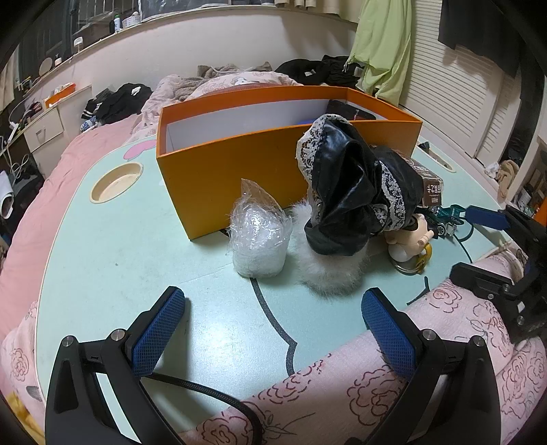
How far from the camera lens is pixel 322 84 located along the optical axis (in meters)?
1.01

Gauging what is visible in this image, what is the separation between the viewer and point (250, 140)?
0.360ft

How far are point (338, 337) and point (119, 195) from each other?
0.768ft

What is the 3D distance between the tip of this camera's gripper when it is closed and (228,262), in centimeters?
3.2

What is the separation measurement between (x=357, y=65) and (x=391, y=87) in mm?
292

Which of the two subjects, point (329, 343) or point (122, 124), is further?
point (122, 124)

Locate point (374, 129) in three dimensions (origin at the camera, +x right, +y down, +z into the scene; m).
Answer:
(0.079, -0.079, 0.137)

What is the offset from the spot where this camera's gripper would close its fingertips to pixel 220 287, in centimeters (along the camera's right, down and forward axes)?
(-3.1, -0.1, -0.9)

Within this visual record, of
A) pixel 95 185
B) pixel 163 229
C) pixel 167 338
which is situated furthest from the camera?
pixel 95 185

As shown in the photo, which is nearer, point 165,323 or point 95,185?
point 165,323

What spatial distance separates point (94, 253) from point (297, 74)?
4.381 feet

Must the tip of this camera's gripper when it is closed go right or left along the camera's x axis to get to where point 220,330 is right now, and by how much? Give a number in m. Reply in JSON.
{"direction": "left", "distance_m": 0.028}

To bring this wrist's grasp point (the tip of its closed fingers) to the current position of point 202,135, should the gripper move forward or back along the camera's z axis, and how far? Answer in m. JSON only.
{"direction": "forward", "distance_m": 0.065}

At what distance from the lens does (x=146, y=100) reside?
83.4 cm

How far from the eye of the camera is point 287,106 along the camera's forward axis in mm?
214

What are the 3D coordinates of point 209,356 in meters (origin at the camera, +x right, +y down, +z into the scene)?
(-0.033, 0.067, 0.094)

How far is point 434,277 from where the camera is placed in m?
0.12

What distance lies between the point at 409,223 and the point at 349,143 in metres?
0.07

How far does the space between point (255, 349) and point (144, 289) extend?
3.20 inches

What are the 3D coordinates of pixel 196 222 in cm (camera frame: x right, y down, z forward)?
(-5.1, -0.5, 13.5)

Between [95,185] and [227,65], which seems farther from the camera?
[227,65]

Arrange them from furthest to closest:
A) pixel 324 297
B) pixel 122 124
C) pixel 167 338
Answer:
pixel 122 124 → pixel 324 297 → pixel 167 338

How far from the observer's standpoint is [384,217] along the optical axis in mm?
101

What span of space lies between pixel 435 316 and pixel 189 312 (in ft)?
0.47

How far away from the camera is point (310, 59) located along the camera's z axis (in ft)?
3.40

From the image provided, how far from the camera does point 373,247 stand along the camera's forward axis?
0.14m

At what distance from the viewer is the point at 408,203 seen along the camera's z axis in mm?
102
